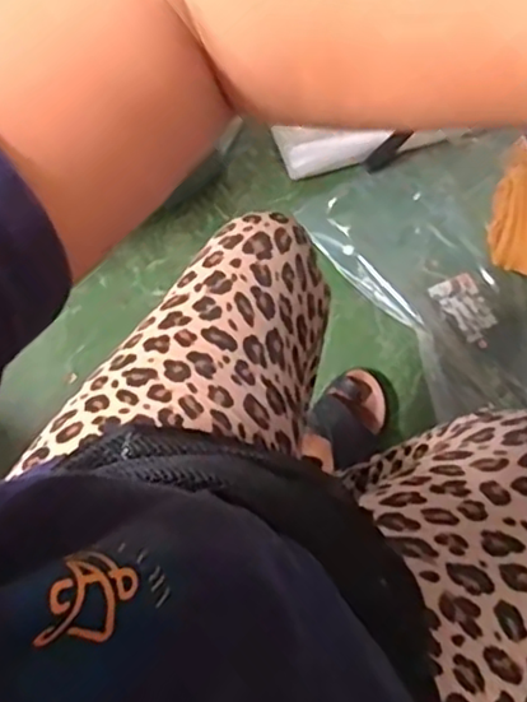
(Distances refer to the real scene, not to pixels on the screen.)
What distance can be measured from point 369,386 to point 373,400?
0.019 meters

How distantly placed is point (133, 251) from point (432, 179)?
49.1 cm

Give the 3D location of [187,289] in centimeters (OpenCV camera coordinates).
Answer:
(-6.6, -5.5, 64.3)

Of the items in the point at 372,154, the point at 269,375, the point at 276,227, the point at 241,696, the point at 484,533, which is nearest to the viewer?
the point at 241,696

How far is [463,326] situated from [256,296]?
0.559m

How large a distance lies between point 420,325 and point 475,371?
101 millimetres

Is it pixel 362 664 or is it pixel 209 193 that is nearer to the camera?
pixel 362 664

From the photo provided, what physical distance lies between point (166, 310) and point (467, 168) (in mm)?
717

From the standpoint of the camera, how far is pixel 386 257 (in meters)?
1.144

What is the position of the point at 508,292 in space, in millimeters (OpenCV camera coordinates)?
(368, -92, 1123)

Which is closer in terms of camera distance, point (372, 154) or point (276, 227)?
point (276, 227)

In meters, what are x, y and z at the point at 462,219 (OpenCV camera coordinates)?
(0.314, -0.209, 1.155)

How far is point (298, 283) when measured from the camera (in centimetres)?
67.0

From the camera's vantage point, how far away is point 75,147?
18.1 cm

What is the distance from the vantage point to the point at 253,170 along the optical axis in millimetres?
1170

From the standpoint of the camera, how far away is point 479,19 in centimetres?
17.4

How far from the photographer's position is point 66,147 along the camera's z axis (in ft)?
0.591

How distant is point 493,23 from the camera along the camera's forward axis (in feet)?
0.569

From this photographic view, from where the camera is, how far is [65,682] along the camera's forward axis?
20.1cm

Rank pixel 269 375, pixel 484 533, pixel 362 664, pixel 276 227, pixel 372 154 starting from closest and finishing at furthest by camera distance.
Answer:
pixel 362 664, pixel 484 533, pixel 269 375, pixel 276 227, pixel 372 154

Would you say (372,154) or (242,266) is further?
(372,154)

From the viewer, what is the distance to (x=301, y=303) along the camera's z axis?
66.8 cm

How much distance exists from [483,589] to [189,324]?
28.6cm
